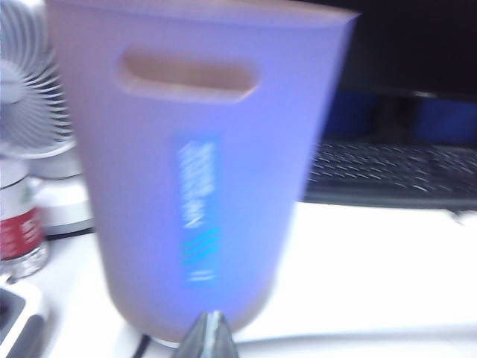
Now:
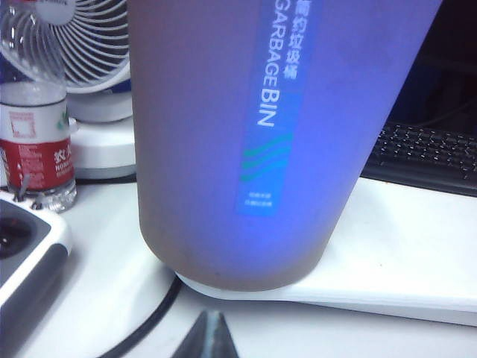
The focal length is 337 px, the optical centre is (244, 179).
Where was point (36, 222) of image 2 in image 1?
[12, 298]
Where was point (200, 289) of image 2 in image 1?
[165, 341]
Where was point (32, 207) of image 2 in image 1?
[7, 282]
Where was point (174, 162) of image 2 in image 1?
[126, 252]
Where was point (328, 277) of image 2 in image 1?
[274, 313]
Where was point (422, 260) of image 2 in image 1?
[355, 282]
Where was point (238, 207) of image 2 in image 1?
[185, 282]
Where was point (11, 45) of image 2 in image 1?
out of view
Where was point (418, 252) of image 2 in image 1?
[352, 275]
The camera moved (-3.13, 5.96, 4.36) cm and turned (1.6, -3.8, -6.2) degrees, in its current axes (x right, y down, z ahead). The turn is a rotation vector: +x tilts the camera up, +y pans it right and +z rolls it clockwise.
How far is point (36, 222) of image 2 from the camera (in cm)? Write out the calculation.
In image 1: (12, 298)
Lens distortion: small
Corrected for the turn = (12, 298) rotated by (-1.6, 3.8, 6.2) degrees = (30, 279)
Parallax in y = 279 − 222 = 57 px
Pixels from centre = 279 − 179 = 100 px
Depth = (focal length × move down − pixels from centre × move ahead) ÷ parallax = (337 × 5.96 − 100 × 4.36) ÷ 57 = (2008.52 − 436) ÷ 57 = 1572.52 ÷ 57 = 27.6 cm
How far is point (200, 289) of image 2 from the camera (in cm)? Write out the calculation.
In image 1: (165, 341)
Lens distortion: small
Corrected for the turn = (165, 341) rotated by (-1.6, 3.8, 6.2) degrees = (170, 342)
Parallax in y = 342 − 289 = 53 px
Pixels from centre = 342 − 179 = 163 px
Depth = (focal length × move down − pixels from centre × move ahead) ÷ parallax = (337 × 5.96 − 163 × 4.36) ÷ 53 = (2008.52 − 710.68) ÷ 53 = 1297.84 ÷ 53 = 24.5 cm
